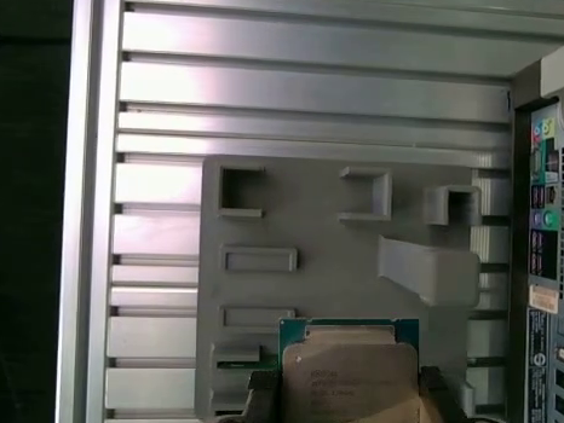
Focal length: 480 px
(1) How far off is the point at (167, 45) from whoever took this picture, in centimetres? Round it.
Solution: 38
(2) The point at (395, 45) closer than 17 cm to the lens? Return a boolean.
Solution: false
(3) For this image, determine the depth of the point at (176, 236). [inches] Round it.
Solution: 15
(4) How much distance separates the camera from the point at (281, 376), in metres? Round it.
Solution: 0.15
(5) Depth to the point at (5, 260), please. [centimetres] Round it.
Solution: 122
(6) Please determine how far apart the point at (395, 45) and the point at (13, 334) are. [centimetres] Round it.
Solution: 119
